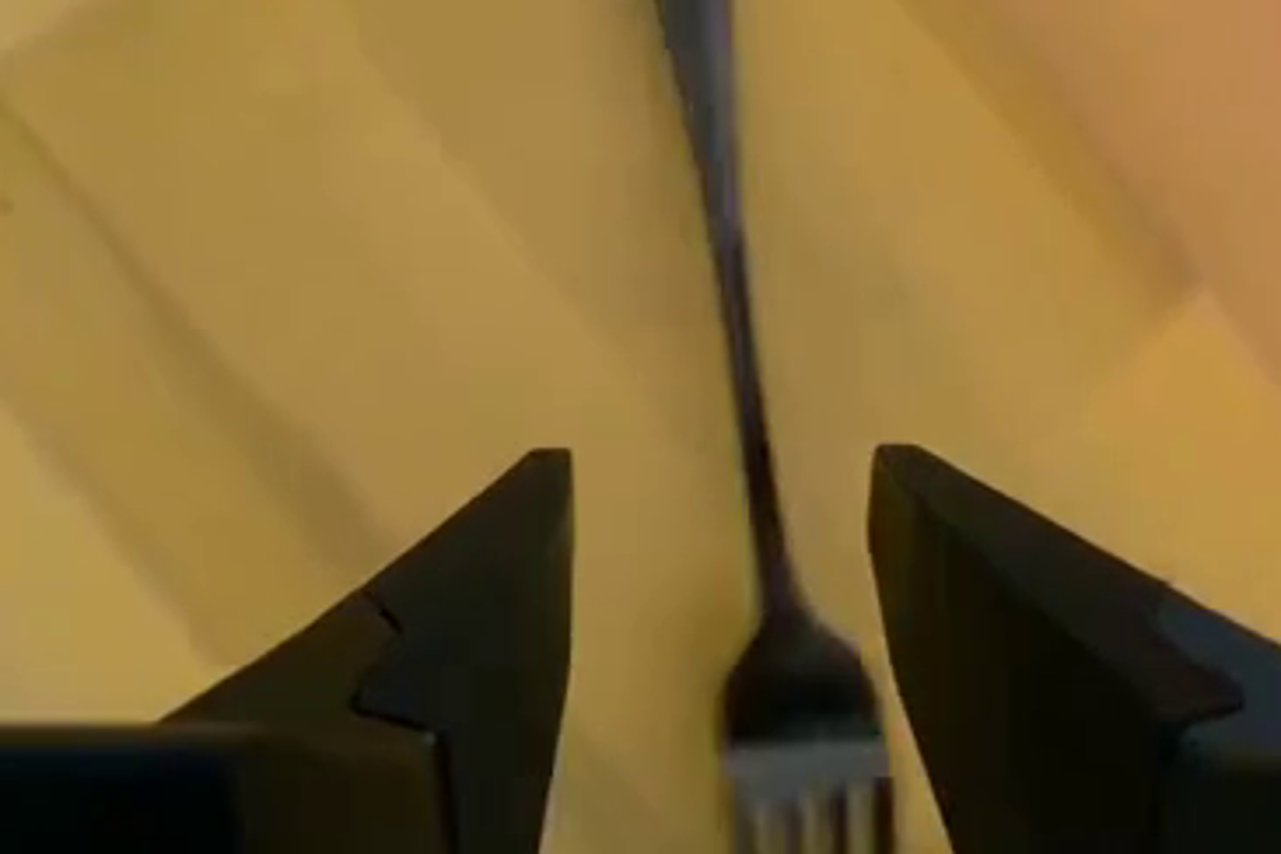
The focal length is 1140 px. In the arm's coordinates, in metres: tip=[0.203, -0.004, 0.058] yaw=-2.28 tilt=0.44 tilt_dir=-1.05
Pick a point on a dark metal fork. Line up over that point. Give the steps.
Dark metal fork: pixel (803, 740)
Spot straight below the gripper: (626, 435)
Offset right in the image ≈ 0.028 m
Offset up in the image ≈ -0.047 m
Image right, in the arm's axes = (cos(yaw), sin(yaw)) = (cos(-2.28), sin(-2.28)) = (-0.651, -0.759)
Image up, in the arm's axes = (-sin(yaw), cos(yaw)) = (0.759, -0.651)
Move = offset right × image right + offset up × image up = 0.028 × (-0.651, -0.759) + (-0.047) × (0.759, -0.651) = (-0.054, 0.009) m
New position = tip + move = (0.203, -0.004) + (-0.054, 0.009) = (0.149, 0.005) m
Distance to move = √((-0.054)² + 0.009²) = 0.055 m
Lined up already (within 0.02 m)? 0.055 ≥ 0.02, so no
